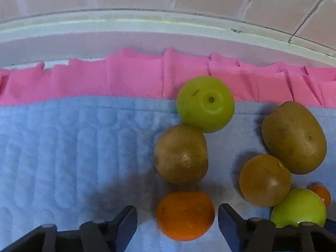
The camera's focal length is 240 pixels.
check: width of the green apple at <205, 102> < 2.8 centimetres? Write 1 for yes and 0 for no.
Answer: 0
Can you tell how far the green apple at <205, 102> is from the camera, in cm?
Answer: 16.4 centimetres
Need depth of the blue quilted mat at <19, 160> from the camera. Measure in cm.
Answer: 14.4 centimetres
